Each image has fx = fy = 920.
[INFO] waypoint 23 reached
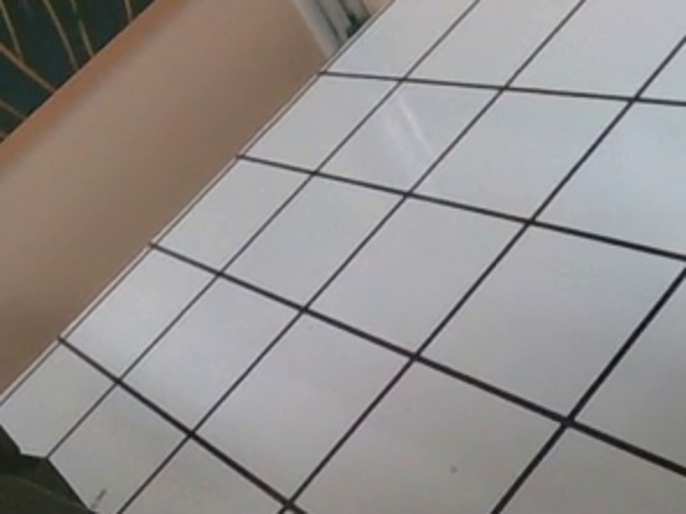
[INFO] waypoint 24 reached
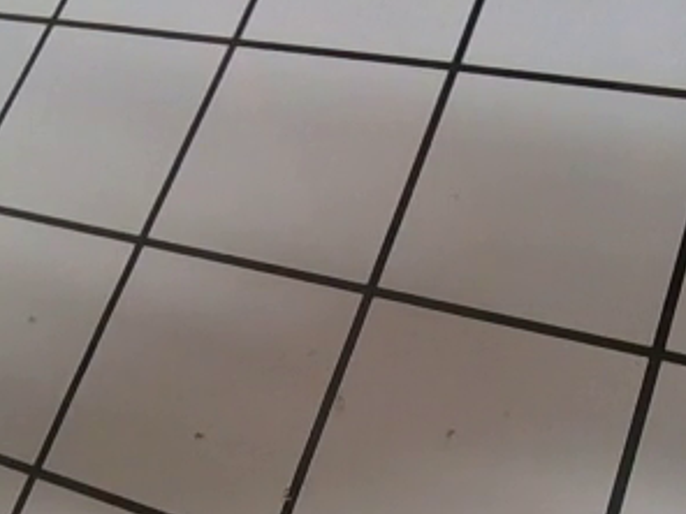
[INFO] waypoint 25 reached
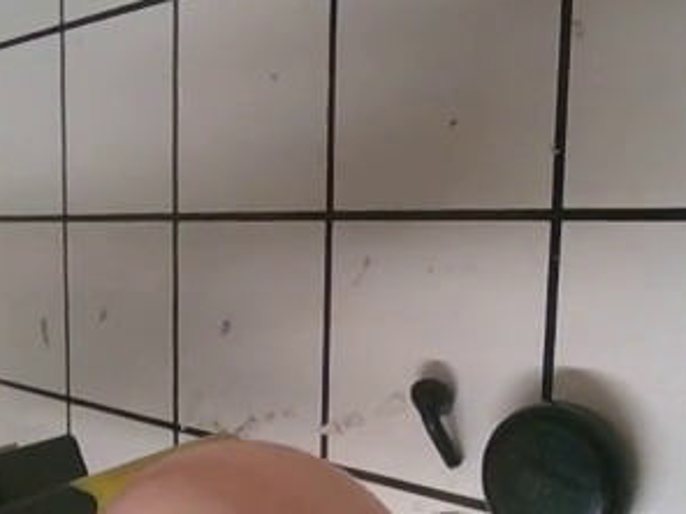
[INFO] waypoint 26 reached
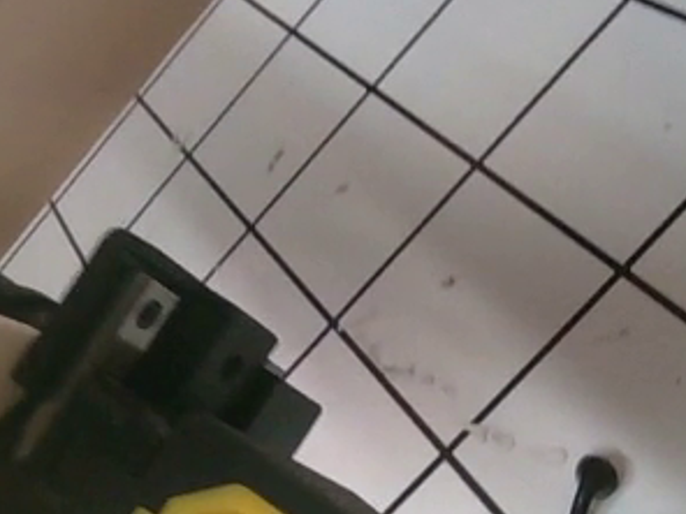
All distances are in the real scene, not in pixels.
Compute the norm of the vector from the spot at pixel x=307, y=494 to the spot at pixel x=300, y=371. 11.8 inches
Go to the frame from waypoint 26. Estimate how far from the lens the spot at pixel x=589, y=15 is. 17.4 inches
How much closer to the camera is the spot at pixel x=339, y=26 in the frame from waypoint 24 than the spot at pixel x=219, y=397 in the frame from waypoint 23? 5.2 inches
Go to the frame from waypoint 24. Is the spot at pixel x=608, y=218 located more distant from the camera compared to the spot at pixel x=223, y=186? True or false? False
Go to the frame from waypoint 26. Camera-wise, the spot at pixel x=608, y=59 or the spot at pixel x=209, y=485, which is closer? The spot at pixel x=209, y=485
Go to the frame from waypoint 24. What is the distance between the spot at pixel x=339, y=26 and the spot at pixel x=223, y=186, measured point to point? 3.4 inches
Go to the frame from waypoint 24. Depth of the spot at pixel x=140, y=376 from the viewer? 13.3 inches
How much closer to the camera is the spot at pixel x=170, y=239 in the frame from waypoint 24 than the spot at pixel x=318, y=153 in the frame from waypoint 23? 12.2 inches
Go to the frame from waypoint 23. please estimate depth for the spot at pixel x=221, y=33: 31.5 inches
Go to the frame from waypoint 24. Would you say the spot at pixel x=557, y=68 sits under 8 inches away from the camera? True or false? False
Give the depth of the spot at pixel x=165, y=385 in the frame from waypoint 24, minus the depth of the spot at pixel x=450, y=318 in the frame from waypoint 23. -5.9 inches
